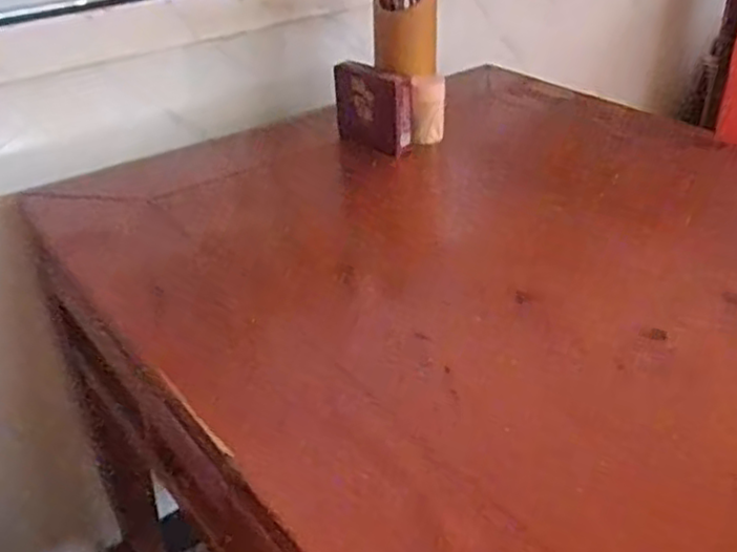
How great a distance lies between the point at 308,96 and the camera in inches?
47.15

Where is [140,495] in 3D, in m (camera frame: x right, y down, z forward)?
(-0.387, 0.373, 1.252)

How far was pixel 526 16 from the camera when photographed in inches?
56.62

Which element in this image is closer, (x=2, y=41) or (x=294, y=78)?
(x=2, y=41)

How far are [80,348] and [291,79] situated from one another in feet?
1.734

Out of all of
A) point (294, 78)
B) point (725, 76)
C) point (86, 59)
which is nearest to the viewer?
point (86, 59)

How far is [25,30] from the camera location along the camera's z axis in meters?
0.903

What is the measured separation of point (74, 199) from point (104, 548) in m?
0.716

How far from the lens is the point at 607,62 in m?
1.628

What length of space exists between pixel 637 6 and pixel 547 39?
247 mm

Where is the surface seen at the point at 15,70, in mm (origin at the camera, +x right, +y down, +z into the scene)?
(-446, -259, 932)

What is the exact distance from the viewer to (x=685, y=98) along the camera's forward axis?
176.5cm

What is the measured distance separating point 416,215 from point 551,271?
0.211m

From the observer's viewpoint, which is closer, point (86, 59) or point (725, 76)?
point (86, 59)

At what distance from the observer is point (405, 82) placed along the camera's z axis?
0.912 meters

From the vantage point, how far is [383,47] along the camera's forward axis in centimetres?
100.0

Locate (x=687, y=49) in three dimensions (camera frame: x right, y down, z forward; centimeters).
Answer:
(73.9, -52.5, 171.4)

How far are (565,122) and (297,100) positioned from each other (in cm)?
44.0

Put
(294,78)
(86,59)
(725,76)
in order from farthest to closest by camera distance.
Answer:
(725,76) → (294,78) → (86,59)

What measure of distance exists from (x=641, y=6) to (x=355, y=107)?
933 mm

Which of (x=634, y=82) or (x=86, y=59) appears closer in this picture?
(x=86, y=59)

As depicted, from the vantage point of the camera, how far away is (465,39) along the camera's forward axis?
1.375 m

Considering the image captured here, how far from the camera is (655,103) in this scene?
174.9 cm
